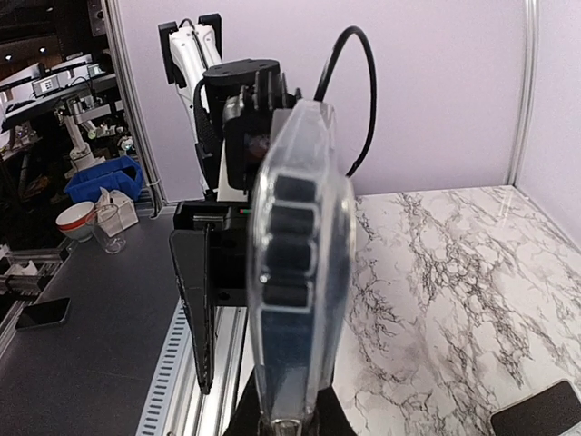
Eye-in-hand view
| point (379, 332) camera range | 42 centimeters |
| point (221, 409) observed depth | 35 centimeters |
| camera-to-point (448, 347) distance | 38 centimeters |
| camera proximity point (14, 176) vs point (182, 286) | Point (182, 286) |
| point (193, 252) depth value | 15 centimeters |
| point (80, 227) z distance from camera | 67 centimeters |
